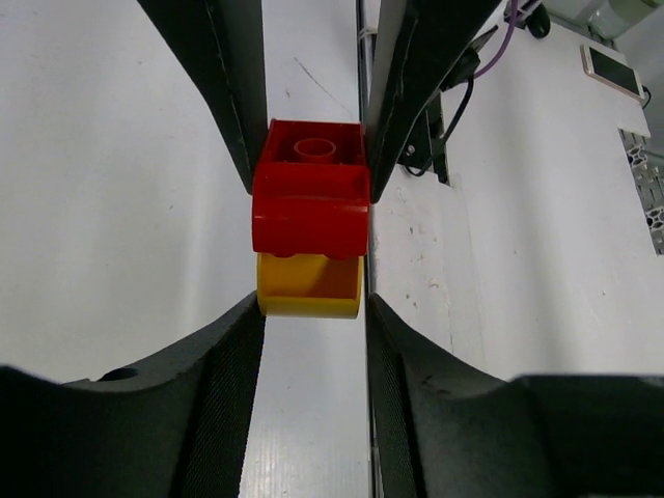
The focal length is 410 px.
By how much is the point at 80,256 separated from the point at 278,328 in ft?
0.581

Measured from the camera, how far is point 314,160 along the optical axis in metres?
0.117

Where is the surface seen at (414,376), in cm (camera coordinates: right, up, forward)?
(1.6, -2.4, 7.7)

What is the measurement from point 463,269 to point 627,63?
727mm

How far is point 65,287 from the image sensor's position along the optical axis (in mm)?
321

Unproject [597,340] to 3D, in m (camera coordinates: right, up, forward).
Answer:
(0.351, -0.118, 0.529)

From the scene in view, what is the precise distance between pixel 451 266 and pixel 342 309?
38.0 cm

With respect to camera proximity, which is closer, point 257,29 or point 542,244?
point 257,29

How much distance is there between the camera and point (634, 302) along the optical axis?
1.911 feet

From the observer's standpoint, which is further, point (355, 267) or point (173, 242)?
point (173, 242)

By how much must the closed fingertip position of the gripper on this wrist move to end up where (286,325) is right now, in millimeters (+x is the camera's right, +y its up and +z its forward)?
(-35, -51, 229)

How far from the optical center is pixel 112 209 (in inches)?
13.96

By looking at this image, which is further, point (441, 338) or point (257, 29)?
point (441, 338)

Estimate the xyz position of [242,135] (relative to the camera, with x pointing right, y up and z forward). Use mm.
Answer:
(-22, 29, 100)

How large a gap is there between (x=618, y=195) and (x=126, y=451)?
79.2 centimetres

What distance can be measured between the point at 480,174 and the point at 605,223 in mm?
234

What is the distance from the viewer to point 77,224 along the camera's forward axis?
0.340 m

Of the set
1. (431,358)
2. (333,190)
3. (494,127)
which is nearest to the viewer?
(431,358)

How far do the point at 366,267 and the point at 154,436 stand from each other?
379mm

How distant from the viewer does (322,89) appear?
1.611ft

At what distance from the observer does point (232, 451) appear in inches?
4.31

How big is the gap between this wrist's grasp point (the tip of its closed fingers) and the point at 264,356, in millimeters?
231

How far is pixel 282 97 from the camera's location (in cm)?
46.6

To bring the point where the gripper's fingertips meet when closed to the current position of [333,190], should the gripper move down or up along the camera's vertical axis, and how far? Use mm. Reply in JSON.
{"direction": "up", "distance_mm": 34}

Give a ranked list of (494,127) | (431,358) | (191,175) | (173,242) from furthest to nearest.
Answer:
(494,127), (191,175), (173,242), (431,358)

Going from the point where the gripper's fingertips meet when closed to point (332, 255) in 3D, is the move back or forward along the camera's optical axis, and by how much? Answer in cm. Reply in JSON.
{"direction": "back", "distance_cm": 3.7}

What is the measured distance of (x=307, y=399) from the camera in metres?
0.362
